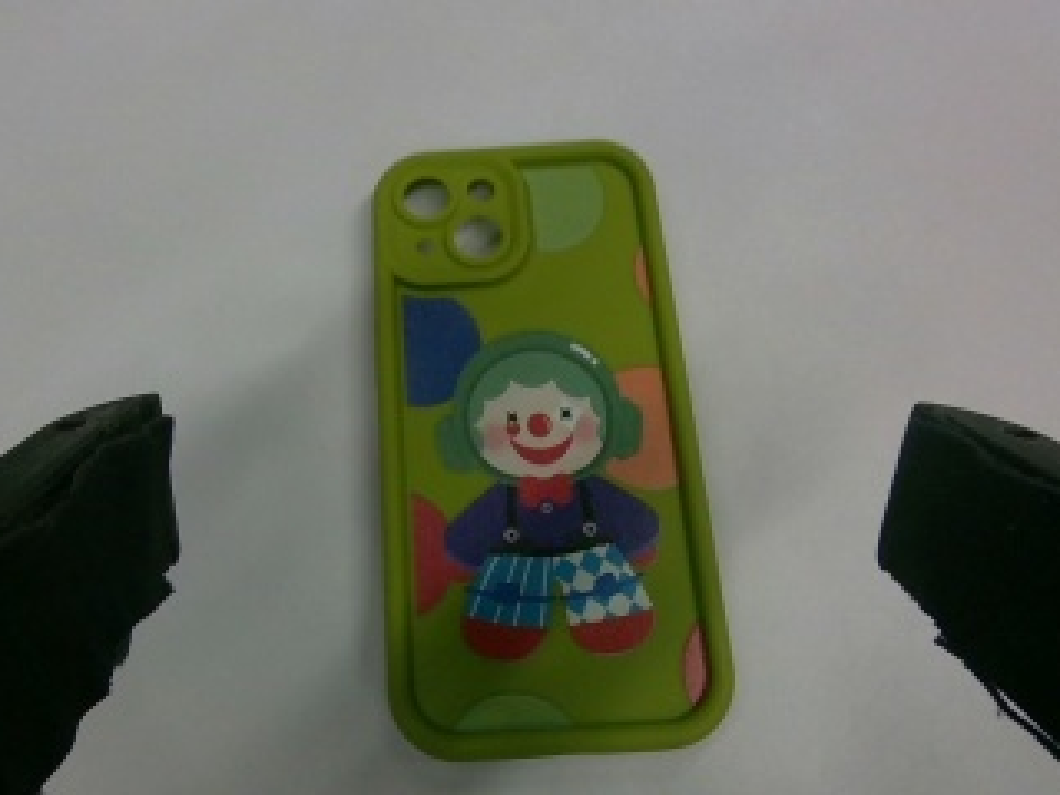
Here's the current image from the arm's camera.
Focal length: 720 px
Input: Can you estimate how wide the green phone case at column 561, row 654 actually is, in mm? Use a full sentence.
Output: The width across the green phone case at column 561, row 654 works out to 74 mm.
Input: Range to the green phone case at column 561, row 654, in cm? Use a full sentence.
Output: Measured from the camera, the green phone case at column 561, row 654 is 15.8 cm away.
